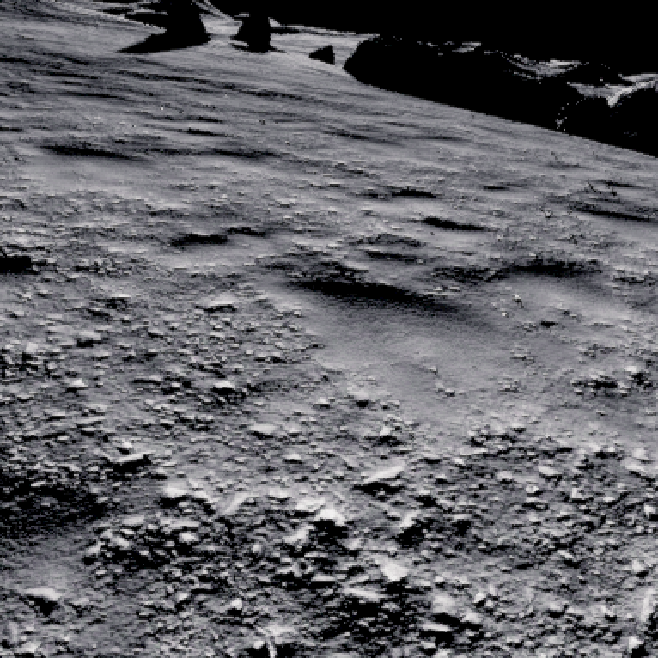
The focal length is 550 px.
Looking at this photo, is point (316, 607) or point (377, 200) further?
point (377, 200)

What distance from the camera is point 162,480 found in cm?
198

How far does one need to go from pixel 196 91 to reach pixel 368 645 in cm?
1128

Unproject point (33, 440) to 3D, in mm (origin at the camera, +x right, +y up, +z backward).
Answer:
(-1108, -426, -2111)

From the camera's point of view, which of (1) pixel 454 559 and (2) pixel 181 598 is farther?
(1) pixel 454 559

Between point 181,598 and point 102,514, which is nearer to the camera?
point 181,598

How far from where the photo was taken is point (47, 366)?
8.36ft

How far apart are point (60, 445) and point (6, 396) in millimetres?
438

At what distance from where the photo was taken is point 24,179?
16.5ft

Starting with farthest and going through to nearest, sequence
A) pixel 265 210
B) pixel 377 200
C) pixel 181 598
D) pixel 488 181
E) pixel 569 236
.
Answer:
pixel 488 181, pixel 377 200, pixel 569 236, pixel 265 210, pixel 181 598

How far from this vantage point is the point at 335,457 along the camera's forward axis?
2.16 metres

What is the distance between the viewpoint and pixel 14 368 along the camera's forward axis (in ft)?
8.25

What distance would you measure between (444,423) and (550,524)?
638 millimetres

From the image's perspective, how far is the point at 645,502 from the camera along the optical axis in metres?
2.07

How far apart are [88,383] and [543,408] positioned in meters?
2.10

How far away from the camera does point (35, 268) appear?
346 centimetres

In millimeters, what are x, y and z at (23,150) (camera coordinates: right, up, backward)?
(-3125, 1818, -5924)

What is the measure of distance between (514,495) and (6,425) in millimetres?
1982

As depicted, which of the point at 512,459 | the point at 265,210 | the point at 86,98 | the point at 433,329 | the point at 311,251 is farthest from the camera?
the point at 86,98

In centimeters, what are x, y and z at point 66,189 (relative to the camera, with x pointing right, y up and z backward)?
(-224, 118, -490)

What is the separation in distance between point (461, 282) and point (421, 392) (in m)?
1.52

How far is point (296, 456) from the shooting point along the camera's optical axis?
2.15 m

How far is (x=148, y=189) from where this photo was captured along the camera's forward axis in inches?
202
